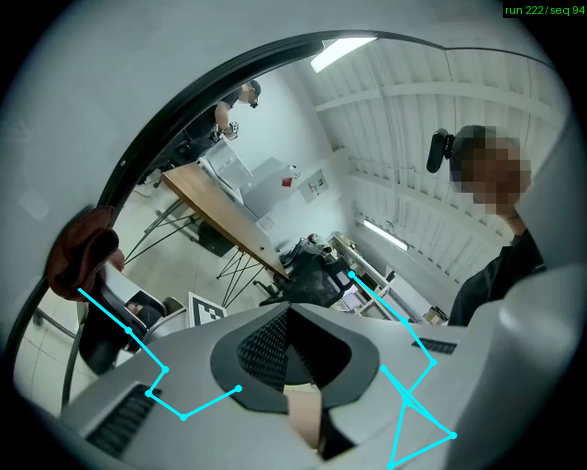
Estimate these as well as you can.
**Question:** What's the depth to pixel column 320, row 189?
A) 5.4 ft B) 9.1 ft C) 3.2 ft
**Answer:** B

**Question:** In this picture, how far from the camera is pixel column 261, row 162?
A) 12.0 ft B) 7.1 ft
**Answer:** B

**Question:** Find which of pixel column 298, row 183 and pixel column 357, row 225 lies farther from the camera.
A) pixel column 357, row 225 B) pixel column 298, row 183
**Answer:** A

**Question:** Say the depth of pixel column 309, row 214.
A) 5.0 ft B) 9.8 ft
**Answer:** B

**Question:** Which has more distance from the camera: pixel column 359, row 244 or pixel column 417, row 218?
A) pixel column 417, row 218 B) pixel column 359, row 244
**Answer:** B

